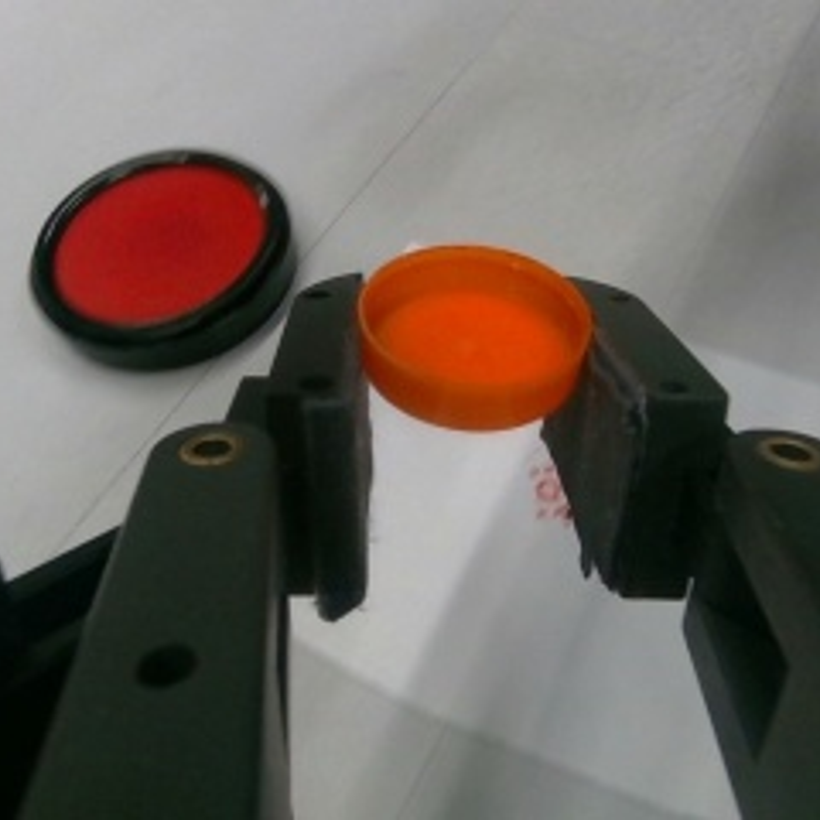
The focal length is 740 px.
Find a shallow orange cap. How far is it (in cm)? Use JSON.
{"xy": [452, 350], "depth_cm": 7.8}
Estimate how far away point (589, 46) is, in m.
0.244
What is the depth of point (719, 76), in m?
0.231
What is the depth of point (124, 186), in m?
0.206
